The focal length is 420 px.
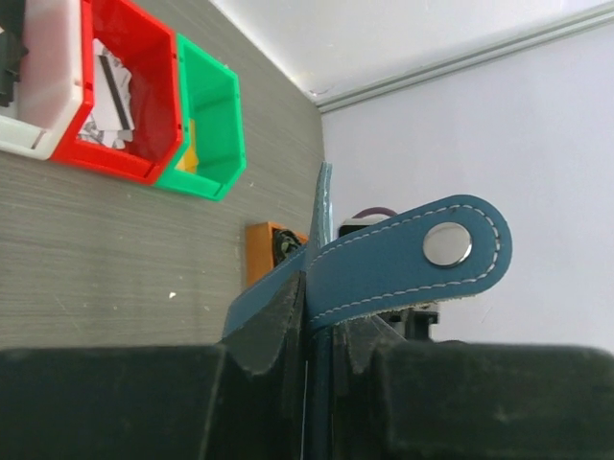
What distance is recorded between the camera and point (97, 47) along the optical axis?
0.471m

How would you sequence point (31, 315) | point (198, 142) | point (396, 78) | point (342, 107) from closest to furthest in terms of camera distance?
point (31, 315), point (198, 142), point (396, 78), point (342, 107)

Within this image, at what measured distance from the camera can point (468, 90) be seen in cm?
95.3

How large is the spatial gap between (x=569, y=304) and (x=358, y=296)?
0.850 m

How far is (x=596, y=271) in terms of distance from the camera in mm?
766

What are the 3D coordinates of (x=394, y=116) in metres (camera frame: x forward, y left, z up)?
(1.025, -0.219, 0.283)

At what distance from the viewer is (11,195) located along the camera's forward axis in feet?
1.236

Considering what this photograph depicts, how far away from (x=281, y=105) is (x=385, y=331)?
0.861 m

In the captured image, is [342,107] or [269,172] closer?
[269,172]

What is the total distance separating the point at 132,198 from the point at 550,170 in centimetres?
79.5

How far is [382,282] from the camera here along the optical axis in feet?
0.299

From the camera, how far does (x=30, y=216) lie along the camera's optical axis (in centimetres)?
38.8

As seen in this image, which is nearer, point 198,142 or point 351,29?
point 198,142

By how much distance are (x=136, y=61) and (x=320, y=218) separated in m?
0.467

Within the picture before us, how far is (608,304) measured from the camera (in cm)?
74.6

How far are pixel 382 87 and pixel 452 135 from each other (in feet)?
0.724

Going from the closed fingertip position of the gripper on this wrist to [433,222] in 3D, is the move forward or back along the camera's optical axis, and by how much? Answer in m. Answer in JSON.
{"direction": "back", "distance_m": 0.064}

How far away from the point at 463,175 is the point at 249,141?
0.484 m

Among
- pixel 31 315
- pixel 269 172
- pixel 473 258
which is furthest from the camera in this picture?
pixel 269 172

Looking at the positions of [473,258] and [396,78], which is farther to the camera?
[396,78]

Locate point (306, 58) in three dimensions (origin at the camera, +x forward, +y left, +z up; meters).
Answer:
(0.936, 0.000, 0.386)

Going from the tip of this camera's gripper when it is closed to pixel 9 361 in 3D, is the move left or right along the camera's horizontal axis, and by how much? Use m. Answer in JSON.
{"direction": "left", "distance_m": 0.028}

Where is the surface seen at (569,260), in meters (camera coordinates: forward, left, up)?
(0.790, -0.517, -0.059)

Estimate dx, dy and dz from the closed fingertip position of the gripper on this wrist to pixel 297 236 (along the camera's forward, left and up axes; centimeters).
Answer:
(56.1, 1.8, 0.8)

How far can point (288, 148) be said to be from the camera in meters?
0.891

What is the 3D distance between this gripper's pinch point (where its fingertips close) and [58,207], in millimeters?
363

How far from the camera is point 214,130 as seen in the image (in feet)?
1.960
